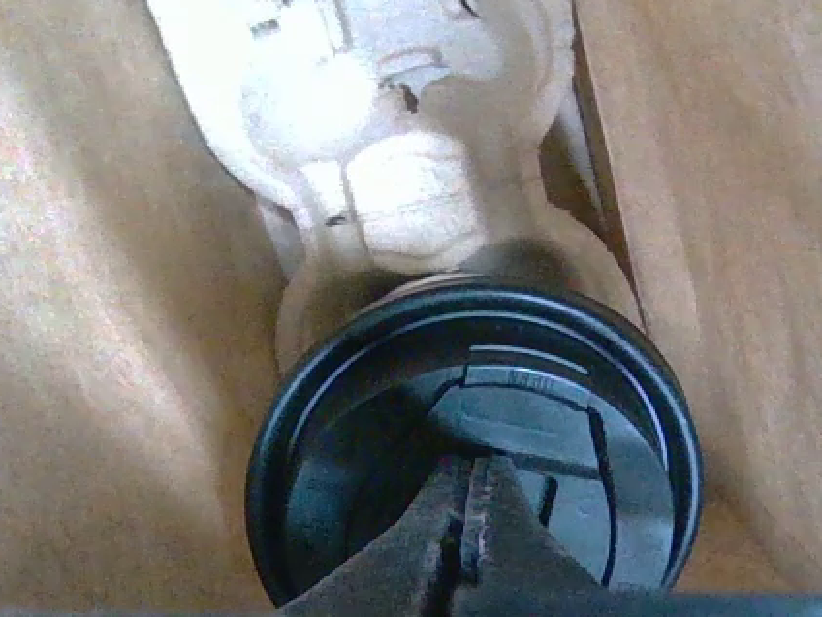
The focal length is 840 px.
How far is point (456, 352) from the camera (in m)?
0.140
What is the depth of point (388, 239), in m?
0.164
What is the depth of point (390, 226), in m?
0.163
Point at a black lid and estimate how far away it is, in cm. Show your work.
Location: (481, 365)
Edges: (256, 445), (693, 427)
Size in the image = √((693 - 256)² + (445 - 427)²) = 437 px
Real size ≈ 7.4 cm
Distance from the camera = focal length · real size / size in the image = 840 · 7.4 / 437 = 14.2 cm
